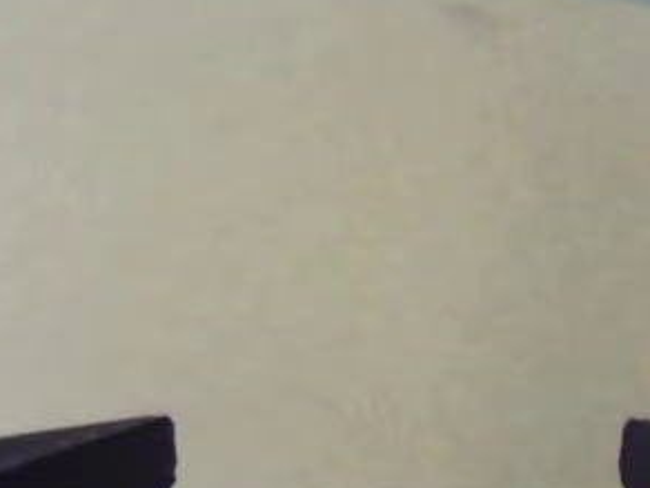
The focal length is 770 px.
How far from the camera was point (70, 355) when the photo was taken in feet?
1.263

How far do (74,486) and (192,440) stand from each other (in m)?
0.290

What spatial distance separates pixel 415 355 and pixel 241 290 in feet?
0.313

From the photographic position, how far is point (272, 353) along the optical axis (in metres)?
0.379

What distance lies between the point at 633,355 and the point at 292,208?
7.71 inches

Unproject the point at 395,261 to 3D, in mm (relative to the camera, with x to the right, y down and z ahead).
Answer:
(36, 9, 397)

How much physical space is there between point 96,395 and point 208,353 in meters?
0.062

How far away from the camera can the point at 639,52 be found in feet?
1.474

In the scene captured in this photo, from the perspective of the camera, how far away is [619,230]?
395mm

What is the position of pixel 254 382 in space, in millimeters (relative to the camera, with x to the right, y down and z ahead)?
(-35, 68, 373)

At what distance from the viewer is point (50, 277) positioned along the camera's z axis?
1.331ft

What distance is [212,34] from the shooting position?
1.558 feet

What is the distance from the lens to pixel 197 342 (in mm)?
384

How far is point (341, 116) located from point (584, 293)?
170mm

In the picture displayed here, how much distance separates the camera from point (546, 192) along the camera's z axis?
0.408 metres

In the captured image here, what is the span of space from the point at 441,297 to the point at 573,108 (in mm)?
146

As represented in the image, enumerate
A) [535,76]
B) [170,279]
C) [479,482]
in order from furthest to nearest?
[535,76] → [170,279] → [479,482]

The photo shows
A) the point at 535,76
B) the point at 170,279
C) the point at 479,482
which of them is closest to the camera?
the point at 479,482

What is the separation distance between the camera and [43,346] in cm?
38.8

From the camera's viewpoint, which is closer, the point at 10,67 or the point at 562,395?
the point at 562,395

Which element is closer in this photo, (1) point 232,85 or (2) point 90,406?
(2) point 90,406

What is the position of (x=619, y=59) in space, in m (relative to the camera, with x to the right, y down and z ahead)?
(0.184, -0.118, 0.448)
